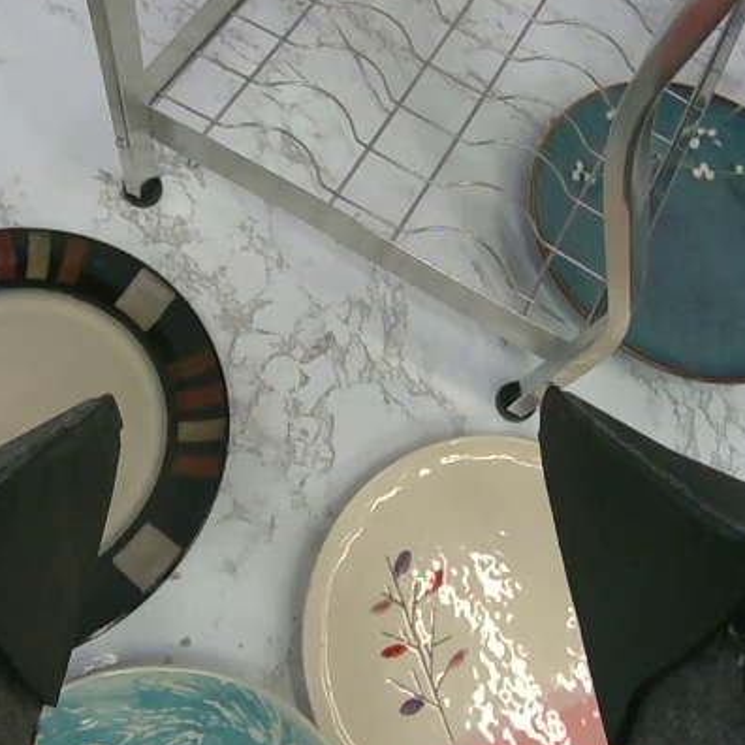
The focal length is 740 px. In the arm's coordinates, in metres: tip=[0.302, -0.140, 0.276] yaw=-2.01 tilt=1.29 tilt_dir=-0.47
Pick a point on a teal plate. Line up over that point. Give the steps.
Teal plate: pixel (744, 292)
Spot straight below the gripper: (274, 552)
Error right in the picture ~ 0.296 m
Error up in the picture ~ 0.161 m
Picture right, in the arm's axes = (cos(yaw), sin(yaw)) = (cos(-2.01), sin(-2.01)) = (-0.425, -0.905)
Picture up, in the arm's axes = (-sin(yaw), cos(yaw)) = (0.905, -0.425)
Move = error right * picture right + error up * picture up = 0.296 * (-0.425, -0.905) + 0.161 * (0.905, -0.425) = (0.020, -0.336) m
Target = tip + move = (0.302, -0.140) + (0.020, -0.336) = (0.322, -0.476) m
Length of the move = sqrt(0.020**2 + (-0.336)**2) = 0.337 m
Lined up before moving (within 0.02 m)? 0.337 >= 0.02, so no
